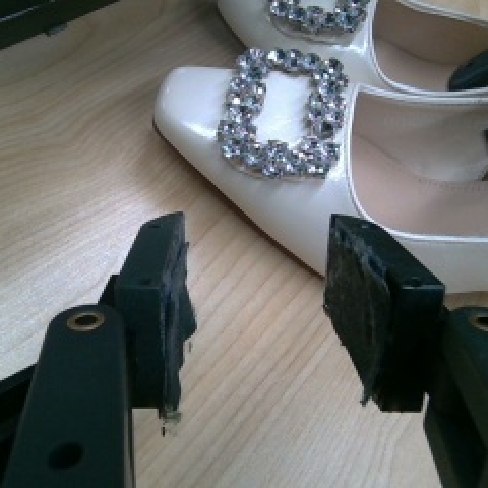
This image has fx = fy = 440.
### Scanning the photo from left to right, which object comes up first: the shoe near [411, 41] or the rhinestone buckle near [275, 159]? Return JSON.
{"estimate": "the rhinestone buckle"}

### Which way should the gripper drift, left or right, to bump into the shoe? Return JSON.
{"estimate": "right"}

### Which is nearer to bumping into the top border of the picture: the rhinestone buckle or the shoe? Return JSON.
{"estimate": "the shoe"}

